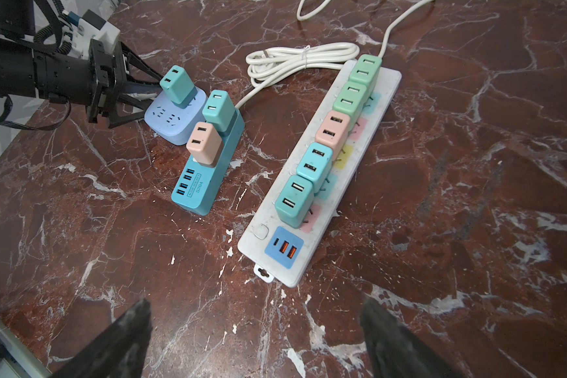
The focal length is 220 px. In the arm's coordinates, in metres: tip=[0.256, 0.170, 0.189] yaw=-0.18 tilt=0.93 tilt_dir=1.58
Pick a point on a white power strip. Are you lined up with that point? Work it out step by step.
White power strip: pixel (260, 230)
Going straight down, the gripper lands at: (290, 300)
Error right in the image ≈ -0.027 m
Error up in the image ≈ 0.070 m
Image right, in the arm's axes = (cos(yaw), sin(yaw)) = (cos(-0.18), sin(-0.18)) = (0.984, -0.179)
Image up, in the arm's axes = (-sin(yaw), cos(yaw)) = (0.179, 0.984)
Move = error right * image right + error up * image up = -0.027 * (0.984, -0.179) + 0.070 * (0.179, 0.984) = (-0.014, 0.074) m
New position = tip + move = (0.256, 0.170) + (-0.014, 0.074) = (0.242, 0.244) m
Distance to move = sqrt((-0.014)^2 + 0.074^2) = 0.075 m
Lined up (within 0.02 m)? 0.075 >= 0.02, so no
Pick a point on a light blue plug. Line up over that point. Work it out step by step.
Light blue plug: pixel (314, 165)
Going straight down, the gripper lands at: (290, 300)
Error right in the image ≈ 0.042 m
Error up in the image ≈ 0.120 m
Image right, in the arm's axes = (cos(yaw), sin(yaw)) = (cos(-0.18), sin(-0.18)) = (0.984, -0.179)
Image up, in the arm's axes = (-sin(yaw), cos(yaw)) = (0.179, 0.984)
Move = error right * image right + error up * image up = 0.042 * (0.984, -0.179) + 0.120 * (0.179, 0.984) = (0.063, 0.111) m
New position = tip + move = (0.256, 0.170) + (0.063, 0.111) = (0.319, 0.281) m
Distance to move = sqrt(0.063^2 + 0.111^2) = 0.128 m
Already lined up (within 0.02 m)? 0.128 >= 0.02, so no
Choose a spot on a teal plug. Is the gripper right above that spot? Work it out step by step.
Teal plug: pixel (177, 85)
Going straight down, the gripper lands at: (290, 300)
Error right in the image ≈ -0.140 m
Error up in the image ≈ 0.276 m
Image right, in the arm's axes = (cos(yaw), sin(yaw)) = (cos(-0.18), sin(-0.18)) = (0.984, -0.179)
Image up, in the arm's axes = (-sin(yaw), cos(yaw)) = (0.179, 0.984)
Move = error right * image right + error up * image up = -0.140 * (0.984, -0.179) + 0.276 * (0.179, 0.984) = (-0.088, 0.297) m
New position = tip + move = (0.256, 0.170) + (-0.088, 0.297) = (0.168, 0.467) m
Distance to move = sqrt((-0.088)^2 + 0.297^2) = 0.310 m
Lined up (within 0.02 m)? 0.310 >= 0.02, so no
